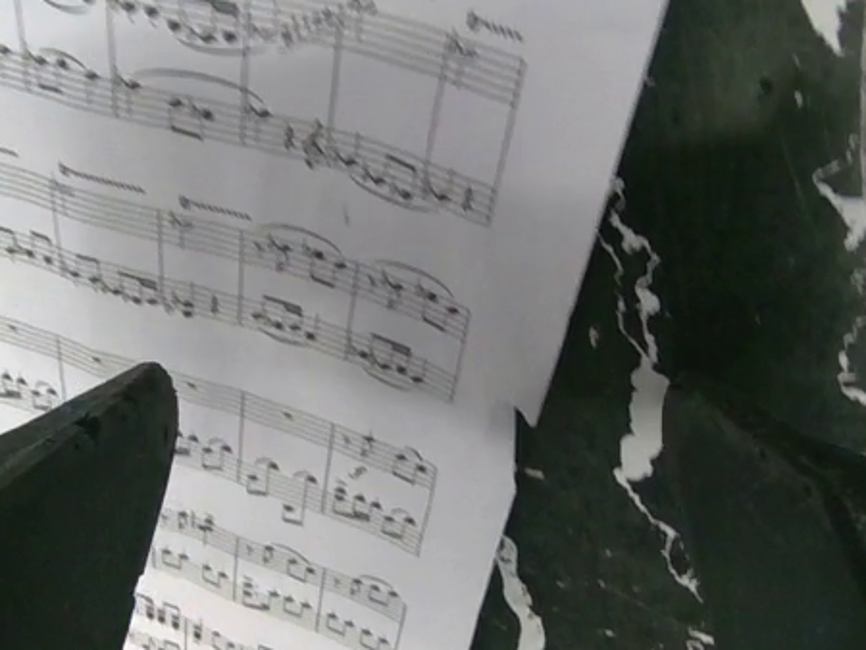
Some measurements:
**Question:** In this image, is the page at (118,91) less than 4 cm from the tips of the fingers?
**Answer:** No.

